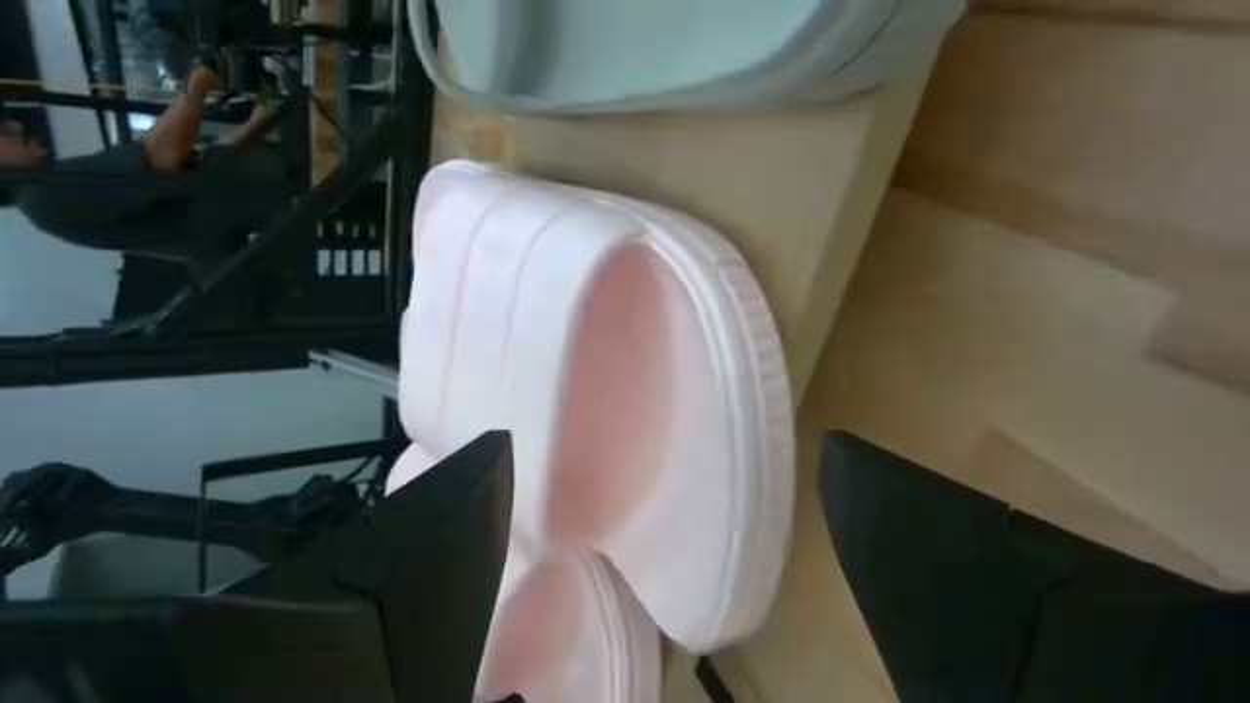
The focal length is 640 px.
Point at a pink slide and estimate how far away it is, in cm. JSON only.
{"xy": [592, 342], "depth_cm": 16.2}
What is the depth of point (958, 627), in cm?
7.2
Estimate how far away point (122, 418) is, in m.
3.85
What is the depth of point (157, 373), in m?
0.58
